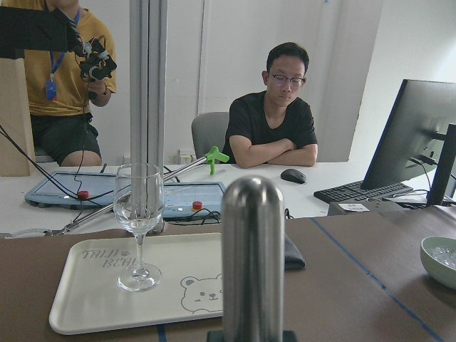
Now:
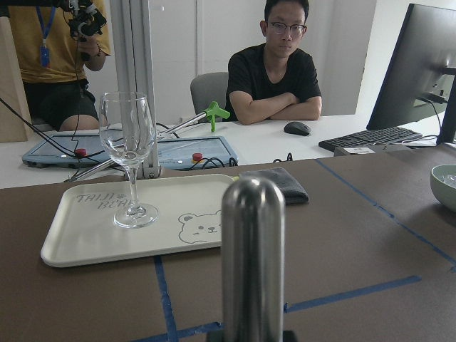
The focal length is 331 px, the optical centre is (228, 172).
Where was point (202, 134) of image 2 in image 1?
[202, 176]
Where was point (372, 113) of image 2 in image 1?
[367, 172]
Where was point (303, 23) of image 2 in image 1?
[303, 77]
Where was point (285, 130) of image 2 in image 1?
[282, 177]
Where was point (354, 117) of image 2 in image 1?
[348, 166]
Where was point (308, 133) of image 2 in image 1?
[303, 181]
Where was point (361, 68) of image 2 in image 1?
[356, 115]
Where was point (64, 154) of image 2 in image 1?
[67, 196]
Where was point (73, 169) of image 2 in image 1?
[74, 211]
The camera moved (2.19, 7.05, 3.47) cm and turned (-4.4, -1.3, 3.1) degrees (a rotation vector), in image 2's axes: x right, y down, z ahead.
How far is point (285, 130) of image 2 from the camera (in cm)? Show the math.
In image 1: (282, 177)
Lens distortion: small
Without the rotation = (282, 177) rotated by (4.4, 1.3, -3.1) degrees = (289, 148)
Parallax in y = 148 - 130 = 18 px
Pixels from centre = 148 - 172 = -24 px
Depth = (focal length * move down - pixels from centre * move ahead) / parallax = (331 * 7.05 - (-24) * 3.47) / 18 = (2333.55 - (-83.28)) / 18 = 2416.83 / 18 = 134.3 cm
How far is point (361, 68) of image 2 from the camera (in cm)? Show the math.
In image 1: (356, 115)
Lens distortion: small
Without the rotation = (356, 115) rotated by (4.4, 1.3, -3.1) degrees = (363, 80)
Parallax in y = 80 - 68 = 12 px
Pixels from centre = 80 - 172 = -92 px
Depth = (focal length * move down - pixels from centre * move ahead) / parallax = (331 * 7.05 - (-92) * 3.47) / 12 = (2333.55 - (-319.24)) / 12 = 2652.79 / 12 = 221.1 cm
